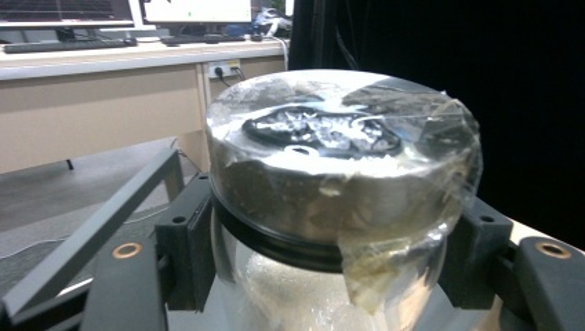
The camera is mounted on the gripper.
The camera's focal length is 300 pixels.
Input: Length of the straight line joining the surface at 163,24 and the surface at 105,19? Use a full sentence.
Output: The surface at 163,24 and the surface at 105,19 sit about 0.30 m from each other.
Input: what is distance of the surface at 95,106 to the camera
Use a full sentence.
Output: The camera is separated from the surface at 95,106 by 1.26 m.
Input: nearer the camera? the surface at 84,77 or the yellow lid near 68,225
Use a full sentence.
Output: This image doesn't seem to have a yellow lid in it.
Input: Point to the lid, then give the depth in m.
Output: 341,155, 0.06 m
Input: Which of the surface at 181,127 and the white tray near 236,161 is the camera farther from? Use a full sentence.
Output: This image doesn't seem to have a white tray in it.
